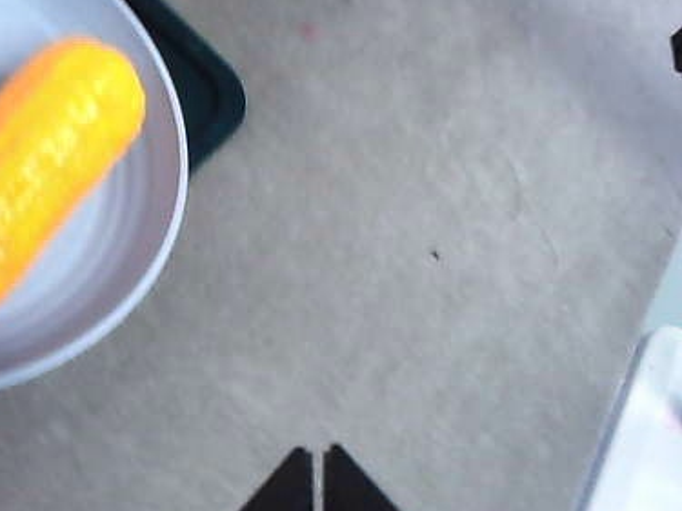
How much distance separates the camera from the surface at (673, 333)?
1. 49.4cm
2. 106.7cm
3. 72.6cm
1.
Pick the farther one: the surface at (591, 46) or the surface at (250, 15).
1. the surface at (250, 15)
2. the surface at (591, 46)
2.
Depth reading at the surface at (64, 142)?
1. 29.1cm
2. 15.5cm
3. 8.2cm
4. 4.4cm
1.
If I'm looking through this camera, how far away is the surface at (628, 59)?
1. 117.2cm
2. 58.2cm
2.
